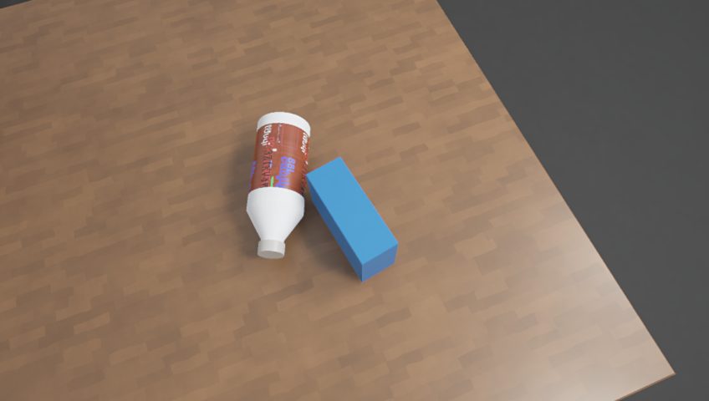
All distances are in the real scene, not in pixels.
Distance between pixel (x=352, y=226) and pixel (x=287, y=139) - 14 centimetres
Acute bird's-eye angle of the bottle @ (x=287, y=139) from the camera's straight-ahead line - 4 degrees
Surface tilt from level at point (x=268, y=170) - 10 degrees
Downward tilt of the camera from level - 66 degrees
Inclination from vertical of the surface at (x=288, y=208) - 41 degrees
